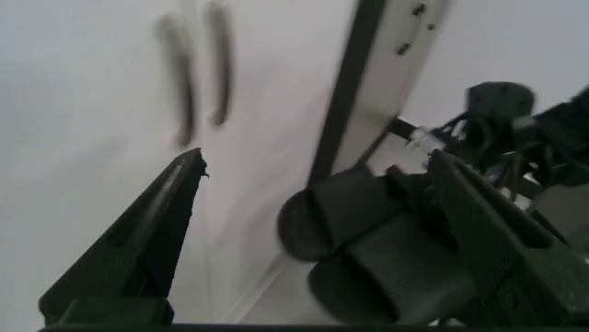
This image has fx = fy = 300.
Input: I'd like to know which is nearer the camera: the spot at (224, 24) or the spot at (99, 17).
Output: the spot at (99, 17)
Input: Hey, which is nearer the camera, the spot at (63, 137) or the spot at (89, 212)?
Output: the spot at (63, 137)
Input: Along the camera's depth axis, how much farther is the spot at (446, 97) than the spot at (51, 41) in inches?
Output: 38.8 in
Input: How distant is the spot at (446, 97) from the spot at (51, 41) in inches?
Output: 48.1 in
